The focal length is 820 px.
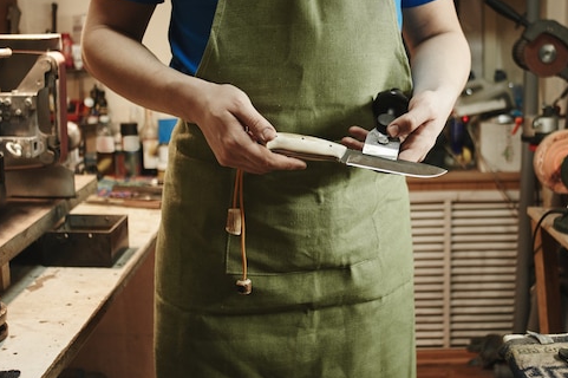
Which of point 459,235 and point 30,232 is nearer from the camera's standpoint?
point 30,232

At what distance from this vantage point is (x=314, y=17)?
1237 millimetres

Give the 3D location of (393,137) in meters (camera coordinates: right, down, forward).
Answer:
(0.16, -0.08, 1.21)

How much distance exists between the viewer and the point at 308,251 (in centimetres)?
130

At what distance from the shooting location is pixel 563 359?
67.9 inches

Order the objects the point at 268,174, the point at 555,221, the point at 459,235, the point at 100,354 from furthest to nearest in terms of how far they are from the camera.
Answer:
the point at 459,235 → the point at 100,354 → the point at 555,221 → the point at 268,174

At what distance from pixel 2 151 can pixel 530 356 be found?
1.23 m

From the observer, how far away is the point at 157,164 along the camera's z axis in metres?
3.48

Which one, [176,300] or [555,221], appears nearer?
[176,300]

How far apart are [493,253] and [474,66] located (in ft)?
3.11

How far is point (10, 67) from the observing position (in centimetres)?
190

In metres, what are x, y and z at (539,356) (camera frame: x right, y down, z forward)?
(0.54, 0.36, 1.75)

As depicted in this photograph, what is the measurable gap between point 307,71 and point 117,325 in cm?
188

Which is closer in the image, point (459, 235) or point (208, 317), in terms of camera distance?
point (208, 317)

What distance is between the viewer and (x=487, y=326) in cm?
368

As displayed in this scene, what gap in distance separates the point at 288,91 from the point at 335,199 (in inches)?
7.3

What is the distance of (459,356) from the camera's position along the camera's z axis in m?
3.67

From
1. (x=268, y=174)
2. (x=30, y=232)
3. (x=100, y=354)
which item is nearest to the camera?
(x=268, y=174)

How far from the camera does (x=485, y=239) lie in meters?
3.58

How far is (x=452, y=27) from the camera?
4.70 ft

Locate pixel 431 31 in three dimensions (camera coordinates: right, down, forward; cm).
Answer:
(26, -28, 143)

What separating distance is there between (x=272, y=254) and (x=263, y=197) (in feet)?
0.30

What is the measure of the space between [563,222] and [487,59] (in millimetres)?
1729
